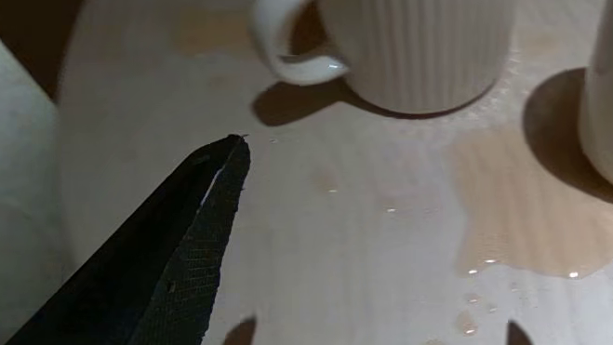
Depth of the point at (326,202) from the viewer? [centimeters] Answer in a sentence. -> The point at (326,202) appears at a camera distance of 28.4cm.
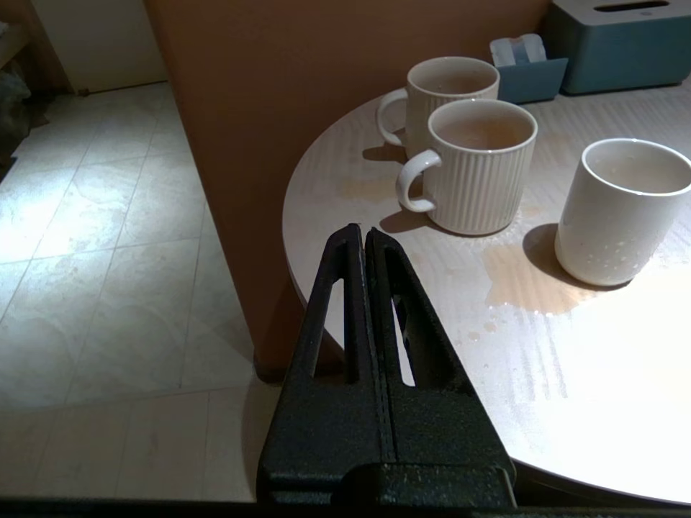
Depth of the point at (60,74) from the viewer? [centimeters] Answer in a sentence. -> The point at (60,74) appears at a camera distance of 218.7cm.
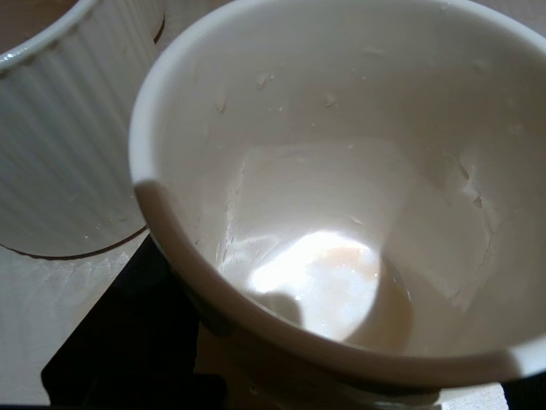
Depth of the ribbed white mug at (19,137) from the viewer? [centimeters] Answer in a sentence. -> The ribbed white mug at (19,137) appears at a camera distance of 11.5cm.
